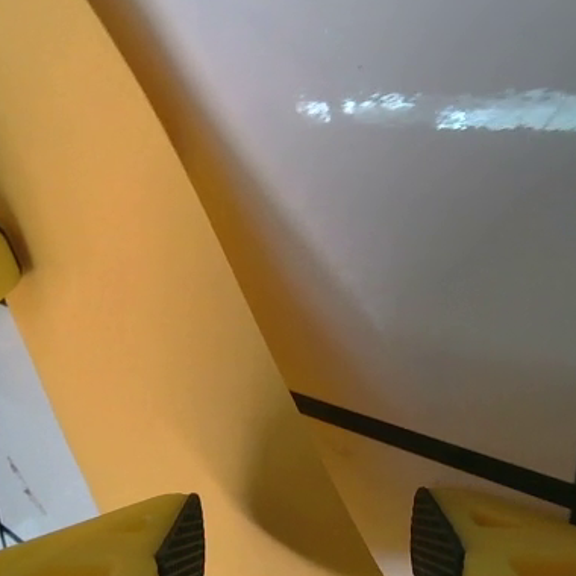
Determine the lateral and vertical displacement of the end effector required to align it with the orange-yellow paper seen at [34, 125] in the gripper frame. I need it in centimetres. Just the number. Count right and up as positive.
-5.9, +4.9
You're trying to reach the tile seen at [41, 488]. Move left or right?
left
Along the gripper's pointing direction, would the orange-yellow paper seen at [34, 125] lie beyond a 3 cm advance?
yes
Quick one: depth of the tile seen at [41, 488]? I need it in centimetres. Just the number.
19.2
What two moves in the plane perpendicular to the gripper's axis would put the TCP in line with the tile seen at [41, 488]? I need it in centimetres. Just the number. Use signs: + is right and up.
-8.4, -6.7
